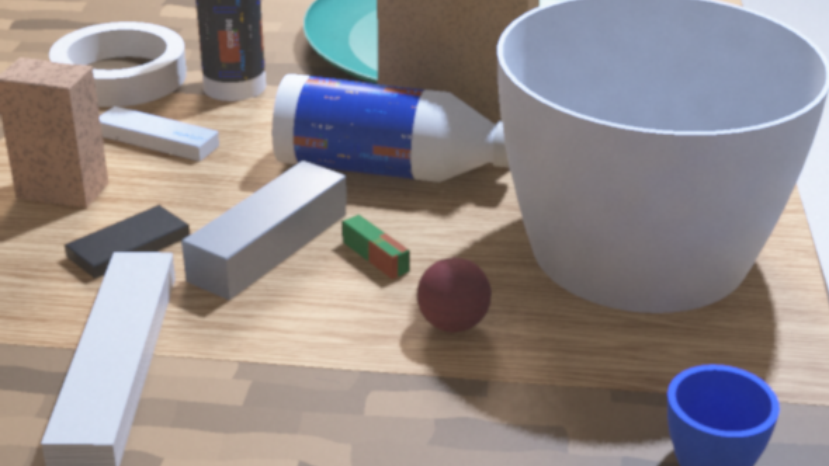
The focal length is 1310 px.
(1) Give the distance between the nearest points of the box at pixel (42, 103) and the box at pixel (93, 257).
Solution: 0.04 meters
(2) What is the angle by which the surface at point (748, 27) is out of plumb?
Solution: 2°
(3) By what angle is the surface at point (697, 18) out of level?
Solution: 87°
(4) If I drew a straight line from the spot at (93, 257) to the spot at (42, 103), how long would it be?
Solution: 0.11 meters
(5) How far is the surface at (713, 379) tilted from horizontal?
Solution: 86°
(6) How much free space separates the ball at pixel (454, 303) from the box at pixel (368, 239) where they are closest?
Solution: 0.04 meters
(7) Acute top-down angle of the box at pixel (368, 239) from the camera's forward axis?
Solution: 38°
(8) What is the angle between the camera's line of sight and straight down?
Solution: 57°
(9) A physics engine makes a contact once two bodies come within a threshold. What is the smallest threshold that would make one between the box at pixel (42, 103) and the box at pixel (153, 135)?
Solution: 0.05 meters
